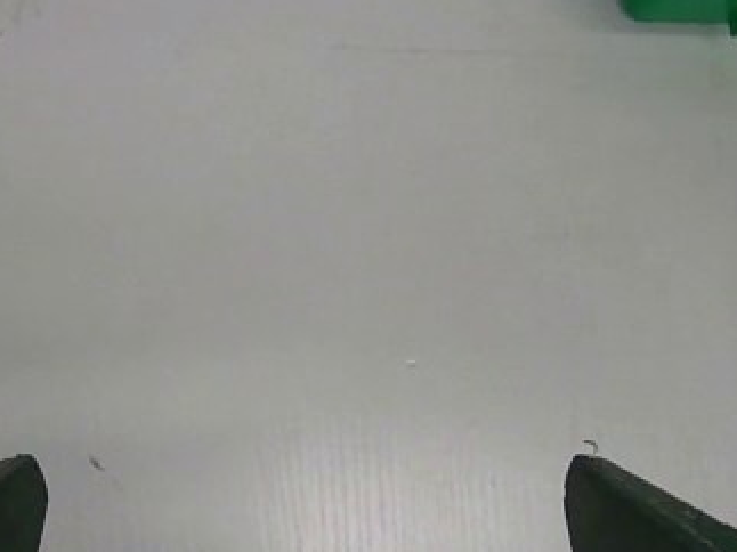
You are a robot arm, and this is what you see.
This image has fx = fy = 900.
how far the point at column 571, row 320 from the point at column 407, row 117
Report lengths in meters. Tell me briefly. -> It comes to 0.114 m.
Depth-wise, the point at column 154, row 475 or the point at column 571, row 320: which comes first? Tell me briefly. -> That's the point at column 154, row 475.
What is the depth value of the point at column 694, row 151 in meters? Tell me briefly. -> The depth is 0.436 m.
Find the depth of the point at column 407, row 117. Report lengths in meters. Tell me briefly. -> Maybe 0.401 m.
